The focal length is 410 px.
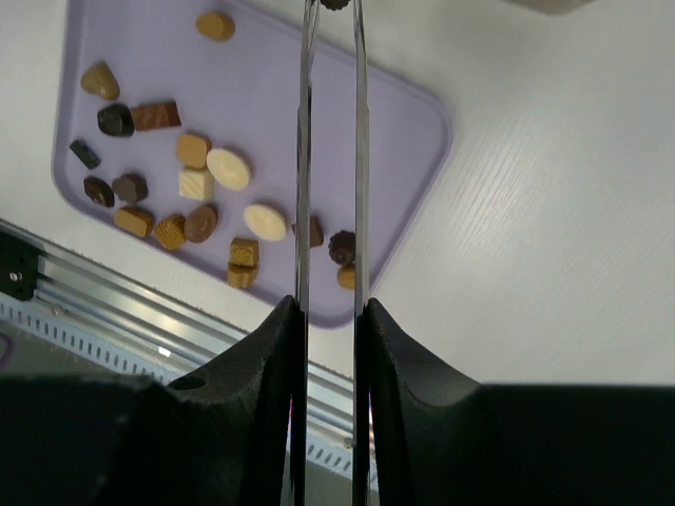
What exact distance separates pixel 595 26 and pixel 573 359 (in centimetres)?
26.3

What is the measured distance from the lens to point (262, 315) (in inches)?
15.84

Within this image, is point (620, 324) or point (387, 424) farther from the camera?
point (620, 324)

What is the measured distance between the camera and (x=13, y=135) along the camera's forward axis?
14.67 inches

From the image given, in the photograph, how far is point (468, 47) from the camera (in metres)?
0.281

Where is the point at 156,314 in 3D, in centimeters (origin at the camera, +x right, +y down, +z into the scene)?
(-19.0, 6.5, 42.8)

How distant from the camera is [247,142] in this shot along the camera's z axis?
0.334 m

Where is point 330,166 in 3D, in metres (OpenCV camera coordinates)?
(-0.007, -0.069, 0.329)

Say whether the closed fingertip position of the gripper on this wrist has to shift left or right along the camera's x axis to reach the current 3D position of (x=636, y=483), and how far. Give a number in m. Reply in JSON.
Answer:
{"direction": "right", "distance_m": 0.024}

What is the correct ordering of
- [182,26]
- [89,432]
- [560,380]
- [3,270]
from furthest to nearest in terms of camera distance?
[3,270]
[560,380]
[182,26]
[89,432]

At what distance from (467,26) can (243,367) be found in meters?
0.281

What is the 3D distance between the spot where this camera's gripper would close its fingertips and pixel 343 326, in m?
0.231

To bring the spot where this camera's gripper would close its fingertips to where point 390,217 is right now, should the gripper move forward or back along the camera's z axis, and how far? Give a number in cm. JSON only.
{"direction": "forward", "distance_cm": 18.7}

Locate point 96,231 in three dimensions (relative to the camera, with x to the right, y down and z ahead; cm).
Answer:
(-23.6, -2.1, 39.9)

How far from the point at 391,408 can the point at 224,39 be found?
1.012ft

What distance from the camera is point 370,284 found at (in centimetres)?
36.2

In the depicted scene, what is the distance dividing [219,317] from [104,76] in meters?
0.234

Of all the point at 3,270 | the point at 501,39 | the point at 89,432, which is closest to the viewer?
the point at 89,432

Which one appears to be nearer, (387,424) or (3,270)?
(387,424)

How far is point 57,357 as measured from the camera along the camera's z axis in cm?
48.1

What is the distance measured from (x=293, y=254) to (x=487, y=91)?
202 mm

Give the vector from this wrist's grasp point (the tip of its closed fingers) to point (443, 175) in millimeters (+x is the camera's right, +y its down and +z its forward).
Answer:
(83, -77, 168)

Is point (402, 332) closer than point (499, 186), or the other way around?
point (402, 332)

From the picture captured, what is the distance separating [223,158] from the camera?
328mm

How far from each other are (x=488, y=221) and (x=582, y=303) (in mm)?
107

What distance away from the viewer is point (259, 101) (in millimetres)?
319

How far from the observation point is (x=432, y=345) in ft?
1.250
